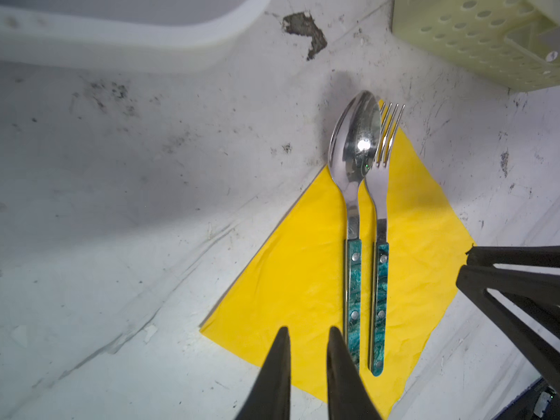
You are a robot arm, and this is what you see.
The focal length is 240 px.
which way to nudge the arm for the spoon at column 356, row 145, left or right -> It's right for the spoon at column 356, row 145.
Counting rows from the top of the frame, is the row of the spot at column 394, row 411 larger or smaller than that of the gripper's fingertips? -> The row number is larger for the spot at column 394, row 411.
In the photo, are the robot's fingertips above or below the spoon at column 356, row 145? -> The robot's fingertips appear below the spoon at column 356, row 145 in the photo.
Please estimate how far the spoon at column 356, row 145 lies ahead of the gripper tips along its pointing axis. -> About 9.8cm along the axis.
